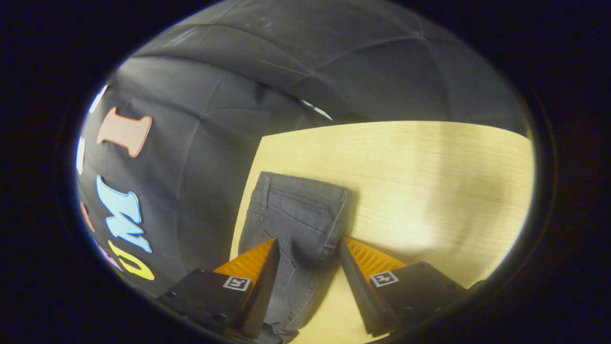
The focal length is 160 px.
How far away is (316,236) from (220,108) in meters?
0.50

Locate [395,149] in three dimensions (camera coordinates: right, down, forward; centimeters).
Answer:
(8.7, -2.5, 12.9)

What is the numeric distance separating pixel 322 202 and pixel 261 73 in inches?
17.02

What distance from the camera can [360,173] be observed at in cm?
15.5

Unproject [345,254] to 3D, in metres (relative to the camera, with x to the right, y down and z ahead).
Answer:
(0.034, 0.079, 0.109)

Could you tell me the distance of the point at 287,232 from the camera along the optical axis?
0.601 ft

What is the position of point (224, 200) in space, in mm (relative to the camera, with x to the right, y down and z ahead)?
(-286, 112, 476)

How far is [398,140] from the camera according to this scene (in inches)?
5.02

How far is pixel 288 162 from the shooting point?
0.28 m

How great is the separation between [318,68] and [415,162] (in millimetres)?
323

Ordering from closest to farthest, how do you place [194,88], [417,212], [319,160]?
[417,212], [319,160], [194,88]

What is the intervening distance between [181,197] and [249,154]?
30.7 centimetres

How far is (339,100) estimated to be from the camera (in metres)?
0.41

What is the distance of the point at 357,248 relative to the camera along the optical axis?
0.355ft

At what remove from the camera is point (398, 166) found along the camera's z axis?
0.12m

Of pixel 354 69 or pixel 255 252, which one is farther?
pixel 354 69

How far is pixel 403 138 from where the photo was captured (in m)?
0.12

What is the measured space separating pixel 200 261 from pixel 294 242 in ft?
1.92

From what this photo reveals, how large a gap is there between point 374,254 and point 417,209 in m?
0.05

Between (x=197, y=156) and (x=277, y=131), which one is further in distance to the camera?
(x=277, y=131)

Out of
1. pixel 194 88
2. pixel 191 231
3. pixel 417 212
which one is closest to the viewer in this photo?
pixel 417 212

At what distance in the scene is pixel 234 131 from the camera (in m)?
0.47

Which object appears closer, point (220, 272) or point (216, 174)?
point (220, 272)
